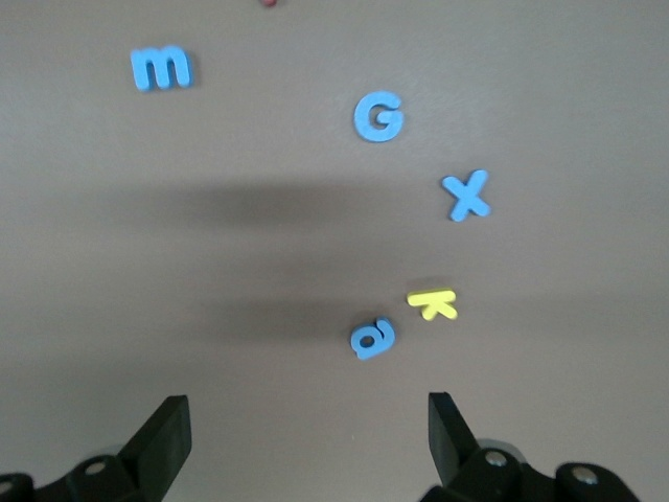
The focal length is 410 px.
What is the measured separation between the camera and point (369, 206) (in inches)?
11.15

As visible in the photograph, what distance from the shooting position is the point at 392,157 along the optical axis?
275mm

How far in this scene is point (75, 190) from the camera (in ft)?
0.94

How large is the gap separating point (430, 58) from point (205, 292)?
8.88 inches

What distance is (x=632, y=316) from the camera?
296 mm

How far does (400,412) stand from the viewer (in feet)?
1.05

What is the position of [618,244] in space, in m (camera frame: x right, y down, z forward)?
(0.199, -0.006, 0.284)

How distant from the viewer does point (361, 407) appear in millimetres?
320

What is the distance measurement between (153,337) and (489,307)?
0.841 ft

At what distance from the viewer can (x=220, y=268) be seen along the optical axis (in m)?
0.30

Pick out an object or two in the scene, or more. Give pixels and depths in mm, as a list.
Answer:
- table [261,261]: 294 mm

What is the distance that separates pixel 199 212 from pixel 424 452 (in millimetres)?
259

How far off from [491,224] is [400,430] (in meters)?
0.18

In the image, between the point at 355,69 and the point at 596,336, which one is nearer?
the point at 355,69

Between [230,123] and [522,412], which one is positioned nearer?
[230,123]

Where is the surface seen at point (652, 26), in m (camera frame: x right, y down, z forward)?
(0.197, -0.141, 0.251)

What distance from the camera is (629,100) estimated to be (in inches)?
10.30
